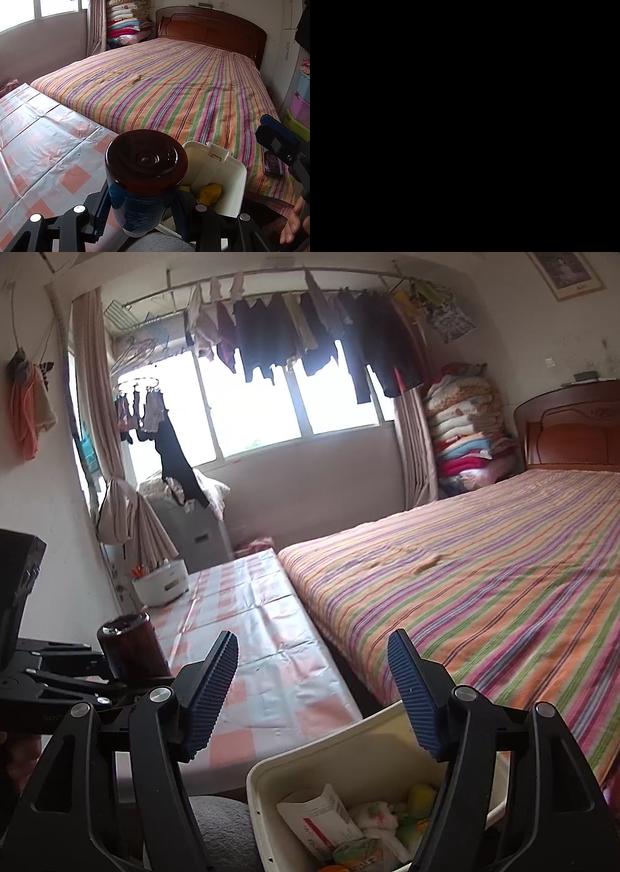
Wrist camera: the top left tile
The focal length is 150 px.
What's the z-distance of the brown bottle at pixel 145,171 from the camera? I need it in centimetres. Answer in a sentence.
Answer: The brown bottle at pixel 145,171 appears at a camera distance of 7 cm.
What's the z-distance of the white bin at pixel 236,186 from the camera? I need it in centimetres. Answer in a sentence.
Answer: The white bin at pixel 236,186 appears at a camera distance of 29 cm.
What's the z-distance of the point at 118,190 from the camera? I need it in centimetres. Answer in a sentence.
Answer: The point at 118,190 appears at a camera distance of 7 cm.
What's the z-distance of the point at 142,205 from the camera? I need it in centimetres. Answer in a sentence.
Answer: The point at 142,205 appears at a camera distance of 7 cm.
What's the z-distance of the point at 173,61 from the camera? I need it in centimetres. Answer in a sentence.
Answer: The point at 173,61 appears at a camera distance of 93 cm.
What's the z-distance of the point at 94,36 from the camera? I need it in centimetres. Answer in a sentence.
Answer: The point at 94,36 appears at a camera distance of 207 cm.
